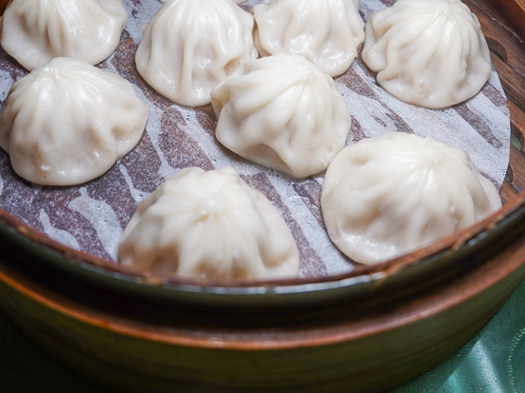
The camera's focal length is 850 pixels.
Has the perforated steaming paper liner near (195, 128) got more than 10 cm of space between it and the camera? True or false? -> True
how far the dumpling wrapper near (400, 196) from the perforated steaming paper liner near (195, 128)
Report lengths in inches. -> 3.0 in
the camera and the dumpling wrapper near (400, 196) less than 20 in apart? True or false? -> True
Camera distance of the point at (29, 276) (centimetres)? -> 21.7 cm
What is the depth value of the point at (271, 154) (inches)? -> 11.1 in
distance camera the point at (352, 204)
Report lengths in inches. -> 10.4 in
